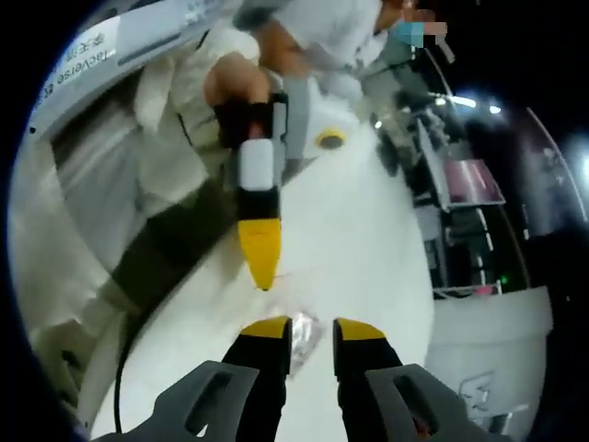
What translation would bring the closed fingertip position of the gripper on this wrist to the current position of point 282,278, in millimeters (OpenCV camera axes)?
(-34, -7, 62)

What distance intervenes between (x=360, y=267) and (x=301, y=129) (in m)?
0.233

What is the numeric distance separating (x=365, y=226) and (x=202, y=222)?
11.43 inches

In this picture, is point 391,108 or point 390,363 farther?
point 391,108

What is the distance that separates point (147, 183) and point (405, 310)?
0.659 m

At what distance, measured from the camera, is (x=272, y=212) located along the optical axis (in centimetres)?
11.9

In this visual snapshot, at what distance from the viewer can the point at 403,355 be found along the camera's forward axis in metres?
0.472

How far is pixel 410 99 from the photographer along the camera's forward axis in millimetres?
2639

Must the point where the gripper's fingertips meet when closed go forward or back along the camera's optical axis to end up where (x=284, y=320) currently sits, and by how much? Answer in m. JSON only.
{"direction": "back", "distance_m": 0.028}

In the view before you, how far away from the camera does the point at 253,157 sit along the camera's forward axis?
11.1cm

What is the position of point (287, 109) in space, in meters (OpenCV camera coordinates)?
(-0.013, -0.088, 0.125)

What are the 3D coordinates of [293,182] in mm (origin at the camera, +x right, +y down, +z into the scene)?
(-14, -53, 219)

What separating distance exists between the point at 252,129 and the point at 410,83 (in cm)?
387.4

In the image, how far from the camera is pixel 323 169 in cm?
26.6

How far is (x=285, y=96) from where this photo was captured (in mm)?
122

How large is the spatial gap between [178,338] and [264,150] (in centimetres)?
14.8

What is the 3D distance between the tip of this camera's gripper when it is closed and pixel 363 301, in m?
0.200

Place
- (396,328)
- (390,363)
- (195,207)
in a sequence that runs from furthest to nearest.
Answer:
(396,328)
(195,207)
(390,363)

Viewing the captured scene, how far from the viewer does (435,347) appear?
5.830 ft

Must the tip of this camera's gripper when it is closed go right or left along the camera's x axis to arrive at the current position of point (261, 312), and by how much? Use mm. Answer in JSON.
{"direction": "left", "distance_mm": 51}

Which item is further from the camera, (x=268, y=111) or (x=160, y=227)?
(x=160, y=227)

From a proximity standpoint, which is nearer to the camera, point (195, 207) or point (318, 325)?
point (318, 325)

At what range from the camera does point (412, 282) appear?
0.554m

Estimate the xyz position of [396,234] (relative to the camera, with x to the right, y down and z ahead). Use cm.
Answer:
(22.7, 1.2, 45.6)

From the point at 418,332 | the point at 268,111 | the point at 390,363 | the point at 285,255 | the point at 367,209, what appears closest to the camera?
the point at 390,363

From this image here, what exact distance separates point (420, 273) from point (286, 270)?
0.671 metres

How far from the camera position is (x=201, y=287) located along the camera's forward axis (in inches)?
5.18
